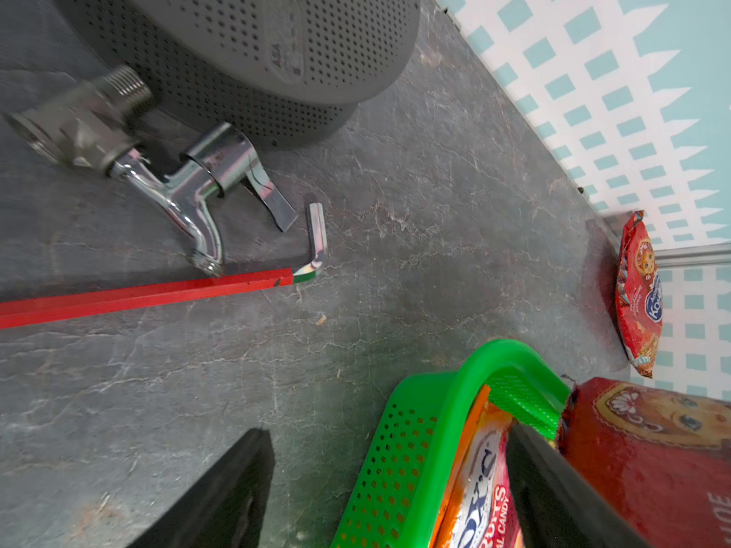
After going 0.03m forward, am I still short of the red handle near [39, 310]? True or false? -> true
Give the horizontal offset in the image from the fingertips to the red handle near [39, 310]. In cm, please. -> left: 14.8cm
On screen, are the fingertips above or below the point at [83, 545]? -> above
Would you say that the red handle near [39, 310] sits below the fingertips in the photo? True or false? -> false
